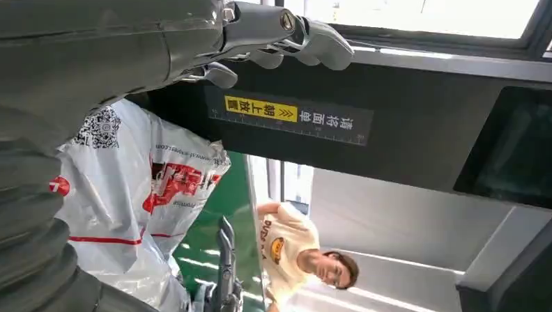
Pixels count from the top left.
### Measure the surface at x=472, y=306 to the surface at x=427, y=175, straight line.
3737 millimeters.

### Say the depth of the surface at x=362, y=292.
3120 millimeters.

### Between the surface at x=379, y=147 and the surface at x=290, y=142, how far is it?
103 millimeters.

